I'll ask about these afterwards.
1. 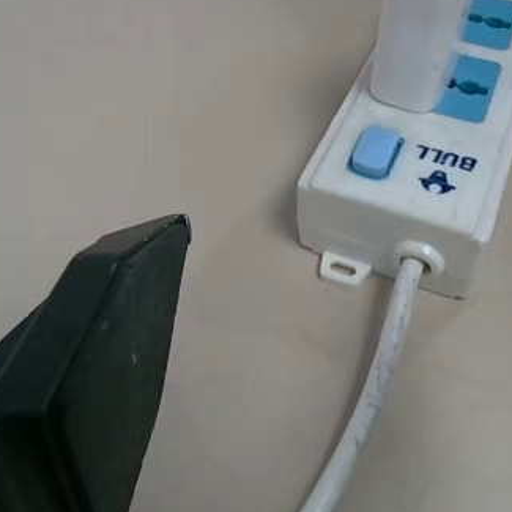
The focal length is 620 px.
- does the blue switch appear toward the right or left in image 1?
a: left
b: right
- b: right
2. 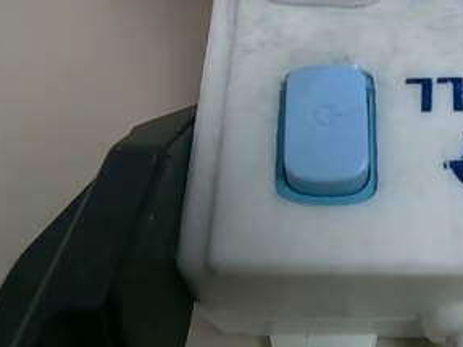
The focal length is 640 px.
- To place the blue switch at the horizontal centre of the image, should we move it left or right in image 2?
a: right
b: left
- b: left
